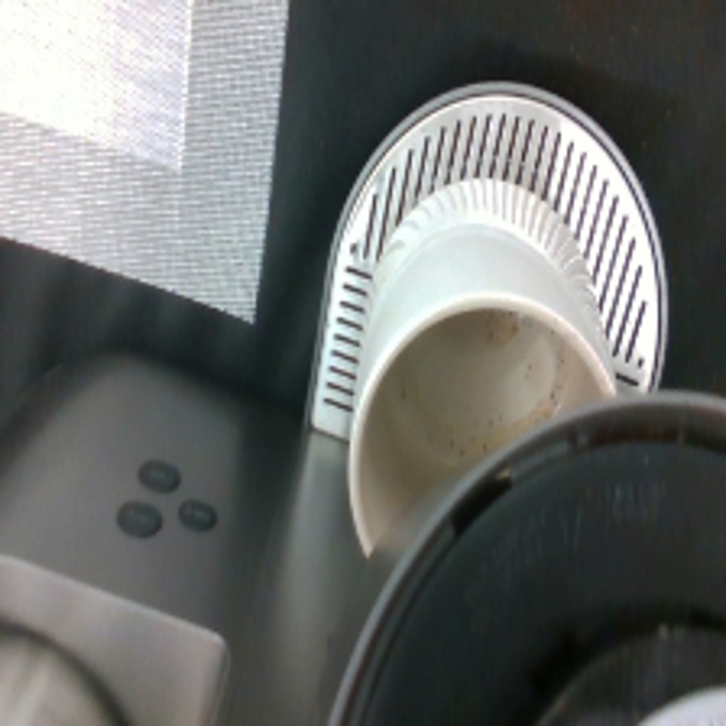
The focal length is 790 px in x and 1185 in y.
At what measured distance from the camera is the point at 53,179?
0.378m

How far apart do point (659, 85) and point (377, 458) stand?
15.9cm

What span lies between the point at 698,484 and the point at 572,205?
0.221 metres

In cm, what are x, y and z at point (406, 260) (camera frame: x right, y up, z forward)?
(1.2, 2.7, 30.8)

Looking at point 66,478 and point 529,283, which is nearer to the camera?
point 529,283

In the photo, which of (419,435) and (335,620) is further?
(419,435)

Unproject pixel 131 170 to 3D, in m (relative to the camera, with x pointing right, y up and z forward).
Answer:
(-0.113, 0.060, 0.373)

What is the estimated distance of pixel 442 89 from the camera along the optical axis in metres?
0.346

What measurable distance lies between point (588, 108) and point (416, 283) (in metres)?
0.110

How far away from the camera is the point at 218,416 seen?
1.198ft

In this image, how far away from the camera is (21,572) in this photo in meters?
0.274

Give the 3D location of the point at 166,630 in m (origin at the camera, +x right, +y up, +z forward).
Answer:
(-0.071, -0.061, 0.275)

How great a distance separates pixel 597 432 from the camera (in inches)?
4.67

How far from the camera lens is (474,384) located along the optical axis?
1.168ft

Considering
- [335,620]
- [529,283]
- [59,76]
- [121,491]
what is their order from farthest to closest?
[59,76] > [121,491] > [335,620] > [529,283]

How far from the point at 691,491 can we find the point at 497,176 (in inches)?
8.62

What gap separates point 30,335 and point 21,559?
0.146 m

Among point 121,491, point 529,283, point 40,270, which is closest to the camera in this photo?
point 529,283

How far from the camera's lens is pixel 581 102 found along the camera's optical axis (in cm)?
34.2

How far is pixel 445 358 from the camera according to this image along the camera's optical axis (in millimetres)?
355

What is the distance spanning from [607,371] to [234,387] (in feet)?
0.626

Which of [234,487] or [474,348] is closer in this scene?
[234,487]

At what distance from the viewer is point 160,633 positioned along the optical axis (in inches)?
10.85
